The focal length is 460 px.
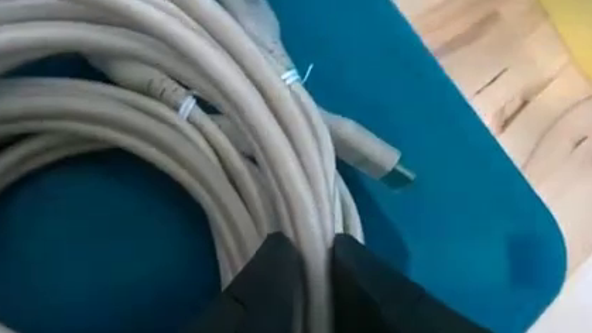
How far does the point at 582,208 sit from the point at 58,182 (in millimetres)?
252

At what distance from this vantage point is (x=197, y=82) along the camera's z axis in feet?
0.39

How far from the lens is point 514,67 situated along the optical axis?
25.6 cm

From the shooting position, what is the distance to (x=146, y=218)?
167 millimetres

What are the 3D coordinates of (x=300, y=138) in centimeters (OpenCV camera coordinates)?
(0.1, -0.7, 11.5)

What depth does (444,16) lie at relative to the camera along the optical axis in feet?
0.81

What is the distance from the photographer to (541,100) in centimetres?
25.6

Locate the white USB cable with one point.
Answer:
[27,133]

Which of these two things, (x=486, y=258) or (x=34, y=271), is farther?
(x=486, y=258)

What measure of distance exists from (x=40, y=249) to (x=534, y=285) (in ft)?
0.55

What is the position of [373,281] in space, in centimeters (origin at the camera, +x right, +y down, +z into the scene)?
(1.3, 2.0, 7.9)

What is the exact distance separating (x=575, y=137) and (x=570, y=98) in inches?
0.92

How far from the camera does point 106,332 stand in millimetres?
154

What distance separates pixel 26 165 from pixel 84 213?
25 mm

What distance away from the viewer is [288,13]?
7.15 inches

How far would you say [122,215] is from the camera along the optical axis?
165 millimetres

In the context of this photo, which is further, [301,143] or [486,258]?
[486,258]

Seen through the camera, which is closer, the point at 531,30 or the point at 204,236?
the point at 204,236
